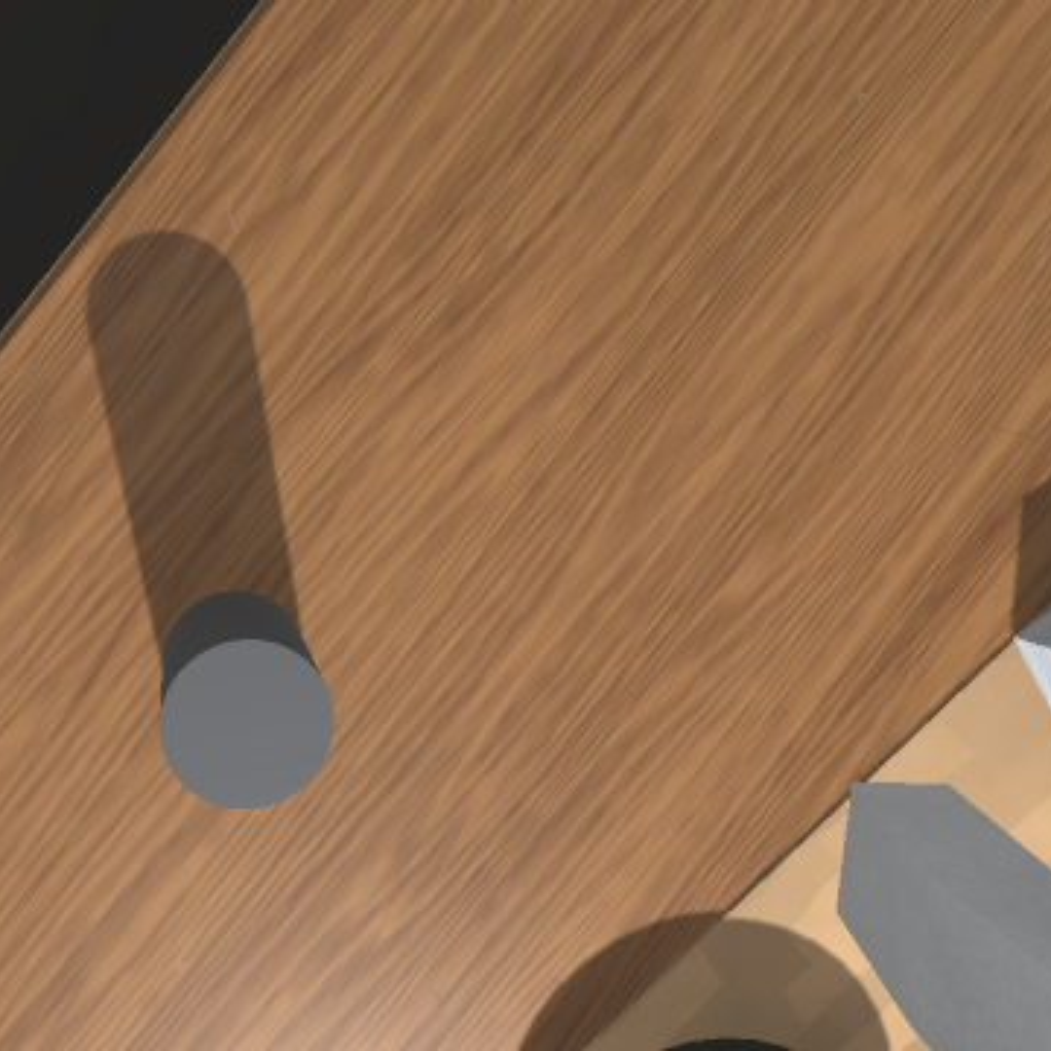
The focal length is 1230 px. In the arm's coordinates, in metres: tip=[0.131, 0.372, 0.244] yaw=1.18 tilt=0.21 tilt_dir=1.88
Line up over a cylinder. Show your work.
Cylinder: at (243, 702)
Where the gripper would land: (263, 588)
Gap right in the image ≈ -0.008 m
Gap up in the image ≈ -0.013 m
Image right, in the arm's axes = (cos(yaw), sin(yaw)) = (cos(1.18), sin(1.18)) = (0.381, 0.925)
Image up, in the arm's axes = (-sin(yaw), cos(yaw)) = (-0.925, 0.381)
Move = gap right × image right + gap up × image up = -0.008 × (0.381, 0.925) + (-0.013) × (-0.925, 0.381) = (0.009, -0.012) m
Goal = tip + move = (0.131, 0.372) + (0.009, -0.012) = (0.140, 0.360) m
Distance to move = √(0.009² + (-0.012)²) = 0.015 m
Already lined up (within 0.02 m)? 0.015 < 0.02, so yes
